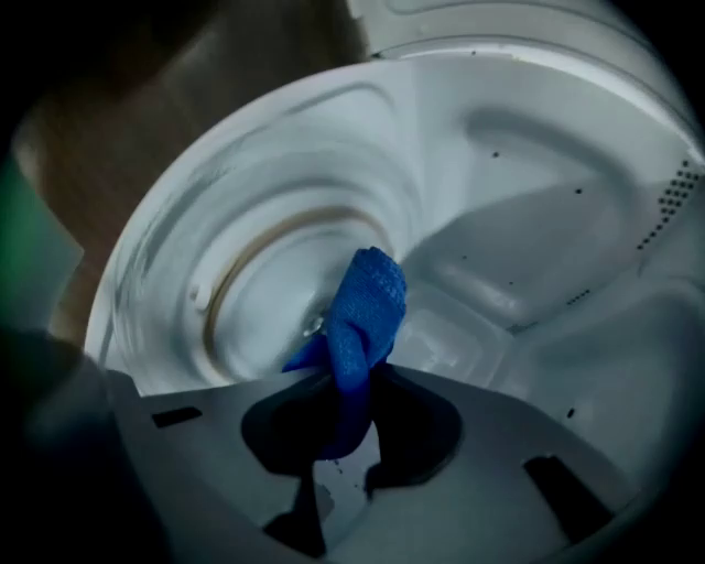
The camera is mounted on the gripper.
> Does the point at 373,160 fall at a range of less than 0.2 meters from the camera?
Yes.
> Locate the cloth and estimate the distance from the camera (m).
366,313, 0.090 meters
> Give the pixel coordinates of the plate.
This photo doesn't show any plate.
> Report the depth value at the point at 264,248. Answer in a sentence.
Relative to the camera, the point at 264,248 sits at a depth of 0.078 meters.
